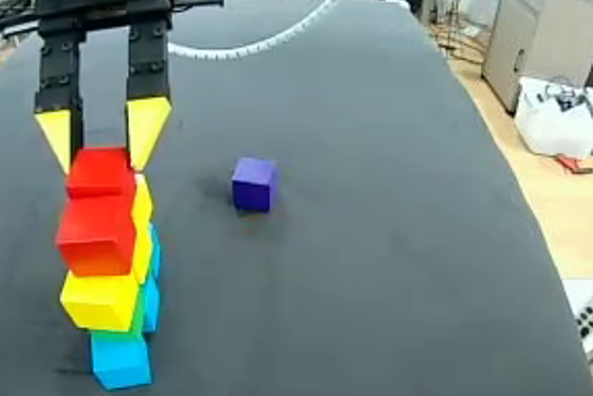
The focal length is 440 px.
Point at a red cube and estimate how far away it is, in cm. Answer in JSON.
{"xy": [94, 239], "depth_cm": 19.2}
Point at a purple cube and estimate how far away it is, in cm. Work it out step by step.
Position in the image: (256, 177)
Edge pixels: (255, 158), (255, 210)
Apparent size = 210 - 158 = 52 px
Physical size ≈ 4.2 cm
Distance = focal length × physical size / apparent size = 440 × 4.2 / 52 = 35.5 cm
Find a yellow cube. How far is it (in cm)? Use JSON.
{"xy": [98, 301], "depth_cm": 20.6}
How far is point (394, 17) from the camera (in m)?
0.612
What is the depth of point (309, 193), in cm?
36.9
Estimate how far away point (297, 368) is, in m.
0.274
